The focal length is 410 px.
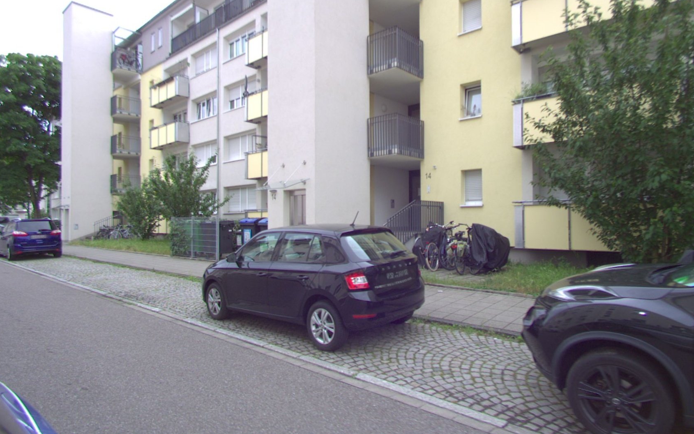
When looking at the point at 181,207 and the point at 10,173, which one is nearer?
the point at 181,207

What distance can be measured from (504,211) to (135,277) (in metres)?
10.6

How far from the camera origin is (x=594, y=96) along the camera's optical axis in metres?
6.98

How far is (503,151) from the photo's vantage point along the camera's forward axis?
12382 mm

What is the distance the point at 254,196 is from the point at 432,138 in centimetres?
1085

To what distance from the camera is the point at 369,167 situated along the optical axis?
1393cm

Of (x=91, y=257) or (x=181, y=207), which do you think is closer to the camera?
(x=91, y=257)

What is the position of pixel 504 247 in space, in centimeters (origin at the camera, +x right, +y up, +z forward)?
(386, -72, 999)

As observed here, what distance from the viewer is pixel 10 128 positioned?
3533 cm

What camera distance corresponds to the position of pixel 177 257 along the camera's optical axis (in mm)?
15398

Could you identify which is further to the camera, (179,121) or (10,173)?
(10,173)

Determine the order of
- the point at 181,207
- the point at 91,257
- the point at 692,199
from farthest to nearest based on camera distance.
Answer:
1. the point at 181,207
2. the point at 91,257
3. the point at 692,199

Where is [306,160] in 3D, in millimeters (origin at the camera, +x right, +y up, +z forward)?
(-1193, 1665, 12275)

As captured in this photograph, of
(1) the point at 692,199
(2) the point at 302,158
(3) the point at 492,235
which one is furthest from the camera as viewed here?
(2) the point at 302,158

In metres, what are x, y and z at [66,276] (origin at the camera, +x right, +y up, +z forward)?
(-7.89, -1.63, 11.69)

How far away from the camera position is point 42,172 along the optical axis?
3733 cm

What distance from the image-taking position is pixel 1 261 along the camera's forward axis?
1686cm

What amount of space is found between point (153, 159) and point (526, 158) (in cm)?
2559

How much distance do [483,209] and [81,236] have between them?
2771 centimetres

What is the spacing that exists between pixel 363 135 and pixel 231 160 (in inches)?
430

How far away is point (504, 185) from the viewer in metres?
12.4

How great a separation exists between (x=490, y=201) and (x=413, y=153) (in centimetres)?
295

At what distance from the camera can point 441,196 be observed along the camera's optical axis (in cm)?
1379
